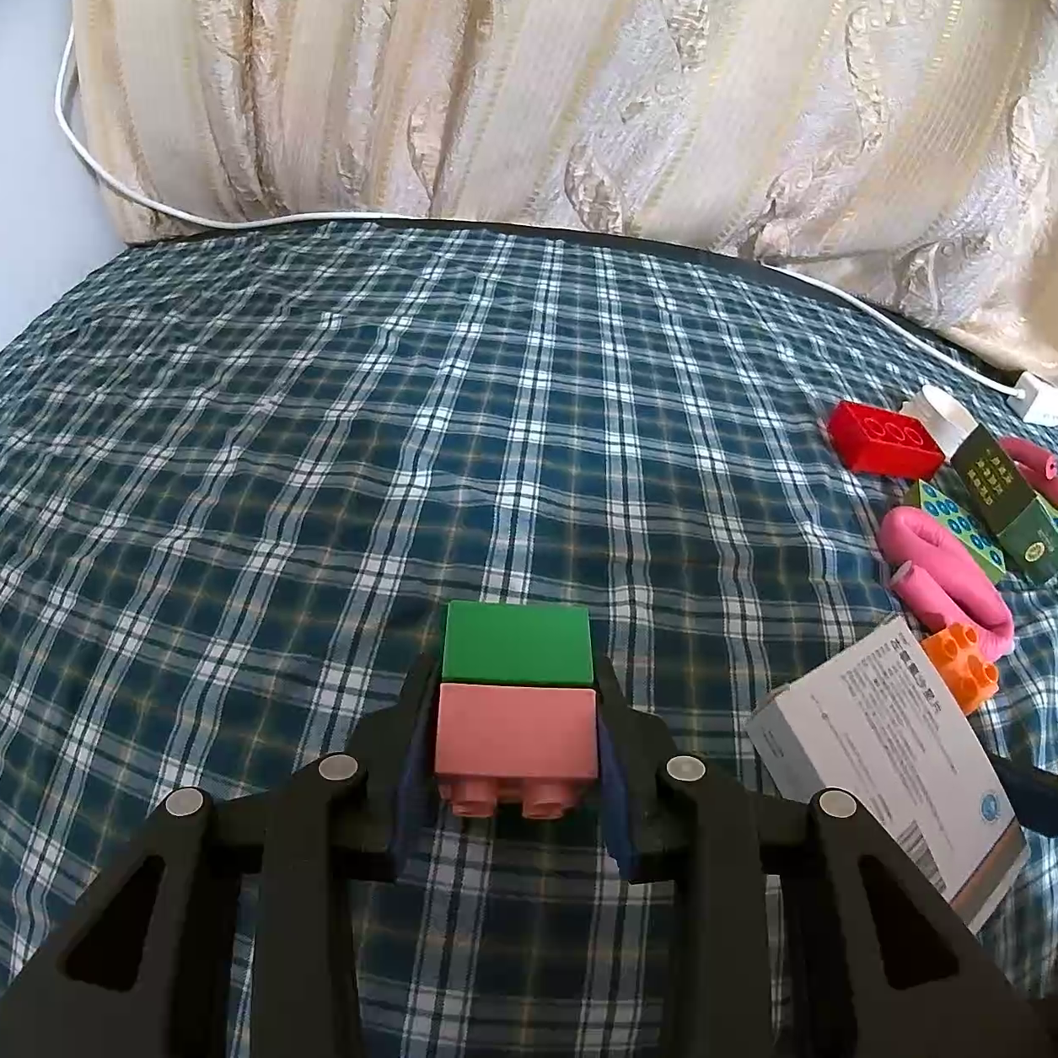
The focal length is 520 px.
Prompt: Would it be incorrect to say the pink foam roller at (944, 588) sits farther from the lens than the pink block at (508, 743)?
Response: No

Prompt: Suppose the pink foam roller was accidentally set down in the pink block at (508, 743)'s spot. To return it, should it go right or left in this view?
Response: Right

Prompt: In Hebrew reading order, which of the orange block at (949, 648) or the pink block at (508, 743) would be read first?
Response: The orange block

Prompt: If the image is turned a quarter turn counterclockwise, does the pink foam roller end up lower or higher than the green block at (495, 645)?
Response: Higher

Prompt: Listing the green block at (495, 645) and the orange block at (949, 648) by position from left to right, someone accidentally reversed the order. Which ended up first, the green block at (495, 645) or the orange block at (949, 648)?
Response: The orange block

